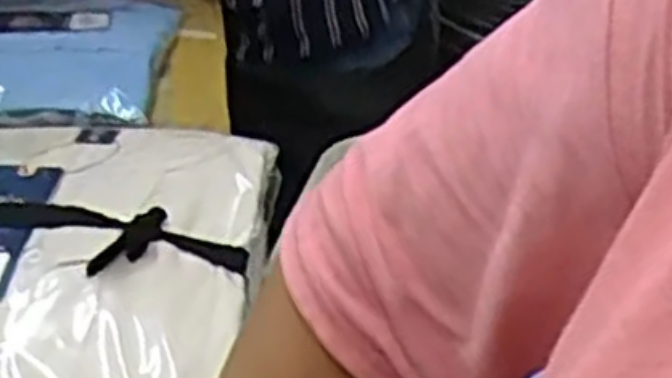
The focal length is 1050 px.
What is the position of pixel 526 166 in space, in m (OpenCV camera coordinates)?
(0.057, -0.007, 0.316)

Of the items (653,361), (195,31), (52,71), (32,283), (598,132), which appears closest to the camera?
(653,361)

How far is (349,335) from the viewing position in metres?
0.407

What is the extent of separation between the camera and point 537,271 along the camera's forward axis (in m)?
0.326

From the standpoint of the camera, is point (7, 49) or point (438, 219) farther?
point (7, 49)

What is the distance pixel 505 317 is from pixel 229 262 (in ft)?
0.983

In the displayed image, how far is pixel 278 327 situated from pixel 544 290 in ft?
0.411

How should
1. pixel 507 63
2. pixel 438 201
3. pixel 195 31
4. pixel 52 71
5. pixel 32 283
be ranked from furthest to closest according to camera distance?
pixel 195 31 → pixel 52 71 → pixel 32 283 → pixel 438 201 → pixel 507 63

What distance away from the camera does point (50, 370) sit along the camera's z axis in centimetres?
52.8

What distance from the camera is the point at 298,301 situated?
1.360 feet

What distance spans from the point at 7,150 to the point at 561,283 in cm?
45.3

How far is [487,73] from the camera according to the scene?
0.339 metres

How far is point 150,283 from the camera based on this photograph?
586mm

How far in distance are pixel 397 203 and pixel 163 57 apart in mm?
566

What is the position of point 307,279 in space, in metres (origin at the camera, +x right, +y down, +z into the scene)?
(-0.011, 0.035, 0.414)

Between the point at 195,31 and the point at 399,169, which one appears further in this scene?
the point at 195,31

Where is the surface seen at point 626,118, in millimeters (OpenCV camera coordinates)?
(76, -19, 274)

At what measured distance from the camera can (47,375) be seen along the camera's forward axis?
0.523 meters

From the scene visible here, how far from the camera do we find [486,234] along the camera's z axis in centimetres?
34.5

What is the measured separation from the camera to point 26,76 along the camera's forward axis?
0.835m

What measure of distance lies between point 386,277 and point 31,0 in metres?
0.689

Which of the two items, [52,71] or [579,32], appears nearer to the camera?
[579,32]

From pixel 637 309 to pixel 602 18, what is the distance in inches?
3.79
